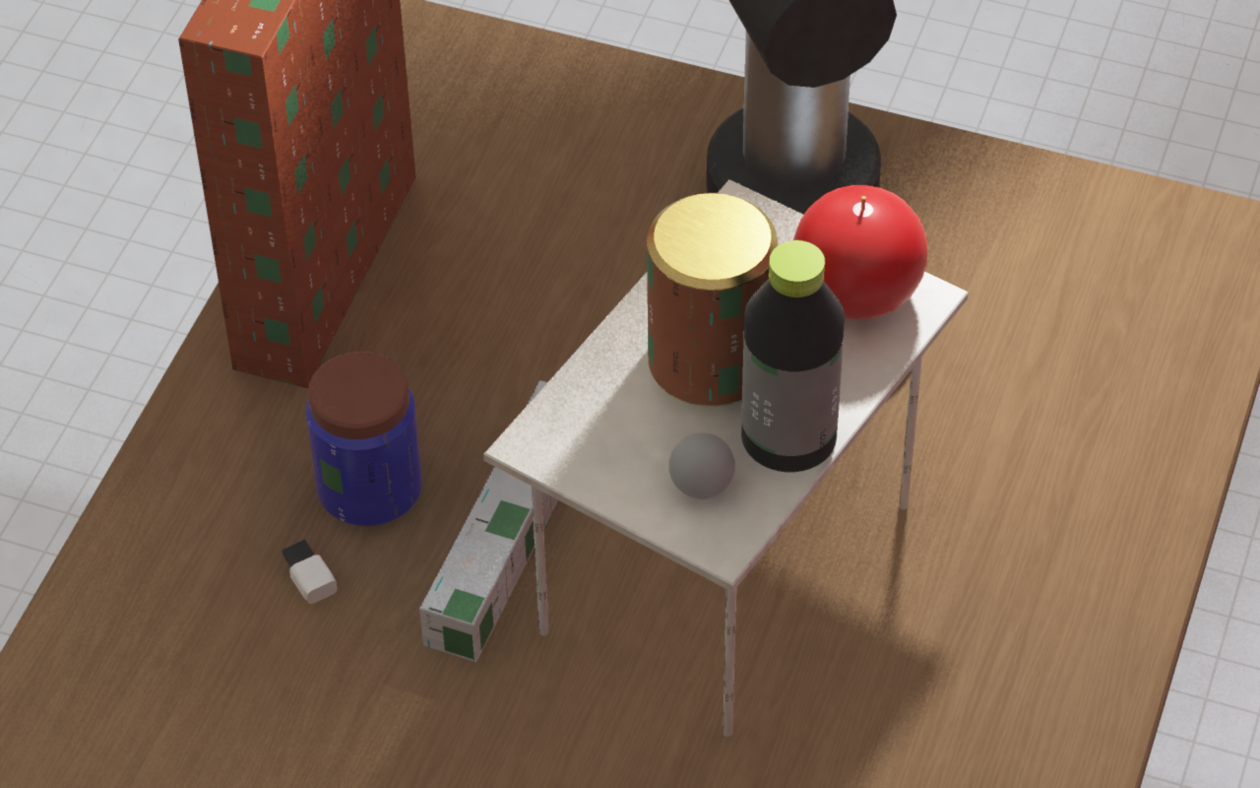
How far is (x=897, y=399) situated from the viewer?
2088 millimetres

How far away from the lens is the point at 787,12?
2004 mm

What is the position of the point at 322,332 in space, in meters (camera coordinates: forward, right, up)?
(2.100, -0.206, 0.041)

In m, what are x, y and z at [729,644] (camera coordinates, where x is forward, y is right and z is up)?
(1.843, 0.059, -0.147)

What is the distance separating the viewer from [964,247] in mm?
2175

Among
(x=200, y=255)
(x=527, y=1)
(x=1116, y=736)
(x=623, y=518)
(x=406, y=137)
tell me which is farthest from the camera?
(x=527, y=1)

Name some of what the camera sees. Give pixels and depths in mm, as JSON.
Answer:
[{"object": "box", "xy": [296, 164], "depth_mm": 1969}, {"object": "jar", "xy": [363, 438], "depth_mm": 1954}]

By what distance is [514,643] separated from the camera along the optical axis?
196.3cm

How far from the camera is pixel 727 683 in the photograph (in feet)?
6.15

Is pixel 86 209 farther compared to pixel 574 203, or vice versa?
pixel 86 209

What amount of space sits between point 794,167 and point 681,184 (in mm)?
104

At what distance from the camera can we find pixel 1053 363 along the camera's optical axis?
210.7 cm

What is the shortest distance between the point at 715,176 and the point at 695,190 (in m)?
0.04

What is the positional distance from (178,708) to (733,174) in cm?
54.8

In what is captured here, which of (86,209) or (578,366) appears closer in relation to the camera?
(578,366)

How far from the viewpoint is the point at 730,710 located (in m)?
1.90

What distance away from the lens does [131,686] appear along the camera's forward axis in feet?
6.38

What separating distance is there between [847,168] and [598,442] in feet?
1.44
